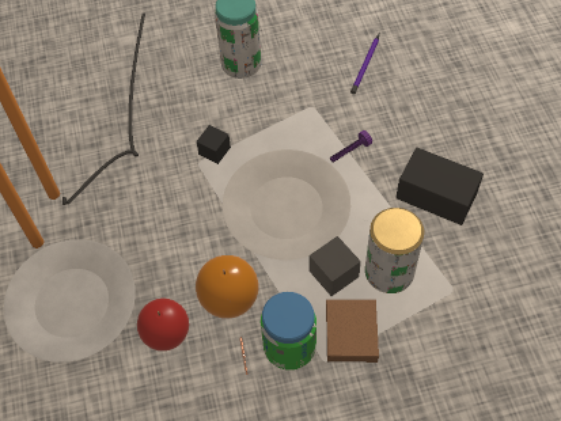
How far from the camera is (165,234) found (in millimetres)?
1201

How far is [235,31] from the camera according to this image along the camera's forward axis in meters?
1.24

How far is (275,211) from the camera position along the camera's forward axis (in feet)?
3.97

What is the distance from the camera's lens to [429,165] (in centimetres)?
118.4

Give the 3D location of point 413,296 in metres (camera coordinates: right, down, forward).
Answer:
(0.176, 0.114, 1.143)

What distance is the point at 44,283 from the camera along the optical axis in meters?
1.16

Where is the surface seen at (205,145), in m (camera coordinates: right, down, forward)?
(-0.109, -0.094, 1.232)

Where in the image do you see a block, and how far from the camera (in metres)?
(334, 266), 1.115 metres

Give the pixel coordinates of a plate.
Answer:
(285, 204)

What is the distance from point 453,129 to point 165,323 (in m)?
0.52

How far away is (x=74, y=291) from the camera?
115.5 centimetres

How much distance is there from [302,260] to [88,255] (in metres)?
0.30

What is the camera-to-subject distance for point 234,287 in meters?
1.08

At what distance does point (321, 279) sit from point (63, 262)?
1.181 feet

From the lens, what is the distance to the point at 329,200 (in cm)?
121.1

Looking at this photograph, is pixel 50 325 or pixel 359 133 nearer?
pixel 50 325

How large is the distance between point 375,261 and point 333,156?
0.21 m
